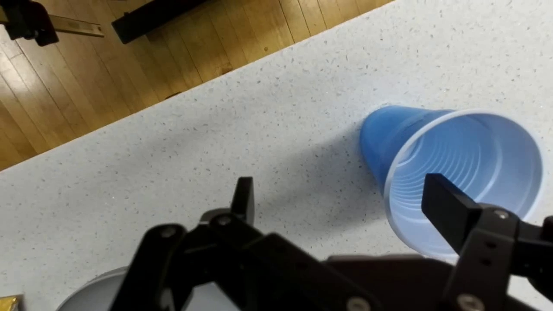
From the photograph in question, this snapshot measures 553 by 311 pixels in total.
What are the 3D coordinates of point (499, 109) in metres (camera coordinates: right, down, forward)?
(0.199, -0.038, 0.285)

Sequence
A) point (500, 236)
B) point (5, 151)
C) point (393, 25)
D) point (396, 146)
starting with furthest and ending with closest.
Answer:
1. point (5, 151)
2. point (393, 25)
3. point (396, 146)
4. point (500, 236)

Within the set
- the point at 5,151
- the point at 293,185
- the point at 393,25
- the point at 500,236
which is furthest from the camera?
the point at 5,151

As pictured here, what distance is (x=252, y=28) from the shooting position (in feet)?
3.52

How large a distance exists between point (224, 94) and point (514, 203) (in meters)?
0.23

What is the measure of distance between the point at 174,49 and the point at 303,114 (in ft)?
3.11

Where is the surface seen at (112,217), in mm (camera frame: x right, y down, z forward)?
(-167, 65, 316)

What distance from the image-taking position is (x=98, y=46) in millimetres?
1083

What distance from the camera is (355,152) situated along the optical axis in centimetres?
29.7

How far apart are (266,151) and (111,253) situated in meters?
0.20

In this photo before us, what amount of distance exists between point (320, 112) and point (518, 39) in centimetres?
17.6

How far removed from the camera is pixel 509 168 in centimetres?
20.0

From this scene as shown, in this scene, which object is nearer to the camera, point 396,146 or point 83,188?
point 396,146

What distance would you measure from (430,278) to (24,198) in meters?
0.37

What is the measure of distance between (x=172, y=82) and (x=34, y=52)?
471 millimetres

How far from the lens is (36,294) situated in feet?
1.13

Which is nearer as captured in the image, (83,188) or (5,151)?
(83,188)

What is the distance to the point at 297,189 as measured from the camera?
30.8 cm

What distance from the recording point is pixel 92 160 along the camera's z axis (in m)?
0.30

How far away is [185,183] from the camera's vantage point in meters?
0.30

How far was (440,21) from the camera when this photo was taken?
0.859 ft

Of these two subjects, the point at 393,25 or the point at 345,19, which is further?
the point at 345,19

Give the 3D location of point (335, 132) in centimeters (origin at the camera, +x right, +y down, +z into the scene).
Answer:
(5.2, -1.8, 29.0)
